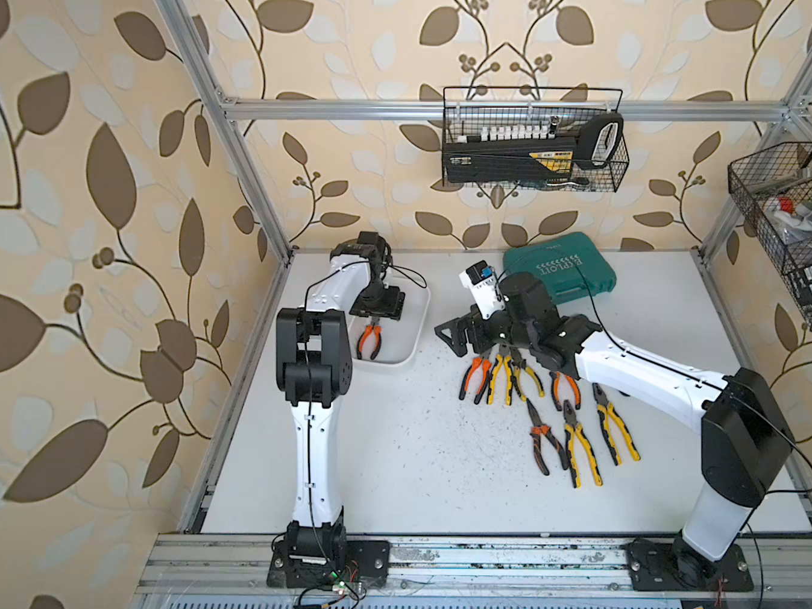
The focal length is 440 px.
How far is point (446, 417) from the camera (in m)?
0.930
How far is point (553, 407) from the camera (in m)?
0.941
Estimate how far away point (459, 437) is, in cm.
90.3
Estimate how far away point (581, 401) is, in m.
0.945
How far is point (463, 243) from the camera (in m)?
1.251
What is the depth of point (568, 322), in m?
0.666
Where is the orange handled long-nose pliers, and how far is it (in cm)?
(538, 430), 90.3 cm
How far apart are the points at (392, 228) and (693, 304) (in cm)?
81.1
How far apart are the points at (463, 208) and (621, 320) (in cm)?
48.4
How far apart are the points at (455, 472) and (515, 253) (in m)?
0.566
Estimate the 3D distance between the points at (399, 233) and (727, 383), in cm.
91.9
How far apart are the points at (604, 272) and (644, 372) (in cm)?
61.8
